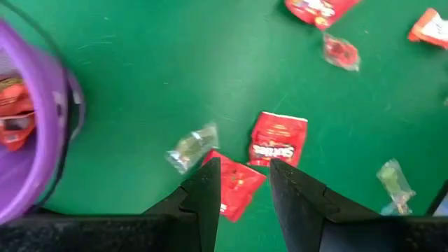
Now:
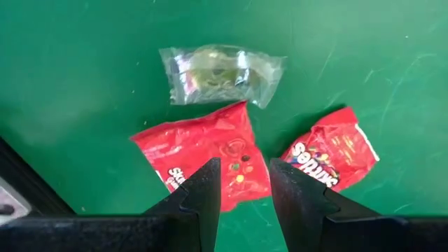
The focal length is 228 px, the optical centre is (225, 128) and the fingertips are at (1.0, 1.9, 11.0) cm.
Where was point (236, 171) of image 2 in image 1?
[235, 180]
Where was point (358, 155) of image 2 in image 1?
[290, 127]
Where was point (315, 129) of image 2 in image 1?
[255, 134]
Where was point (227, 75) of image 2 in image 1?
[195, 146]
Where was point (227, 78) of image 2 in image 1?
[196, 146]
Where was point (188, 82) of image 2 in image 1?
[182, 160]
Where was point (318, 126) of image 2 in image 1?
[256, 131]
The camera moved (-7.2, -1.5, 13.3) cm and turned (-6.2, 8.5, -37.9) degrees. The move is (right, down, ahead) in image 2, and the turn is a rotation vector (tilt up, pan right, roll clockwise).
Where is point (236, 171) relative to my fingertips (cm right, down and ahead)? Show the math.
In image 1: (235, 180)
Lens distortion: small
With the camera's turn undone = (235, 180) rotated by (6.2, -8.5, 37.9) degrees = (177, 141)
Disparity in x = 177 - 236 = -59 px
Pixels from centre = 177 - 225 = -48 px
Depth = (focal length * move right - pixels from centre * move ahead) / disparity = (228 * (-7.2) - (-48) * 13.3) / (-59) = (-1641.6 - (-638.4)) / (-59) = -1003.2 / (-59) = 17.0 cm
Right of the camera = (x - centre x) * depth / focal length = (236 - 225) * 17.0 / 228 = 0.8 cm
Down from the camera = (y - centre y) * depth / focal length = (171 - 128) * 17.0 / 228 = 3.2 cm
From the fingertips = (right, down, depth) - fingertips = (0.8, 3.2, 17.0) - (1.0, 1.9, 11.0) = (-0.2, 1.3, 6.0) cm
Between the fingers? no
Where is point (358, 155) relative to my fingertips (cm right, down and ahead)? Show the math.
In image 1: (290, 127)
Lens distortion: small
With the camera's turn undone = (290, 127) rotated by (6.2, -8.5, 37.9) degrees = (252, 133)
Disparity in x = 252 - 358 = -106 px
Pixels from centre = 252 - 225 = 27 px
Depth = (focal length * move right - pixels from centre * move ahead) / disparity = (228 * (-7.2) - 27 * 13.3) / (-106) = (-1641.6 - 359.1) / (-106) = -2000.7 / (-106) = 18.9 cm
Right of the camera = (x - centre x) * depth / focal length = (358 - 225) * 18.9 / 228 = 11.0 cm
Down from the camera = (y - centre y) * depth / focal length = (155 - 128) * 18.9 / 228 = 2.2 cm
From the fingertips = (right, down, depth) - fingertips = (11.0, 2.2, 18.9) - (1.0, 1.9, 11.0) = (10.0, 0.3, 7.9) cm
Between the fingers? no
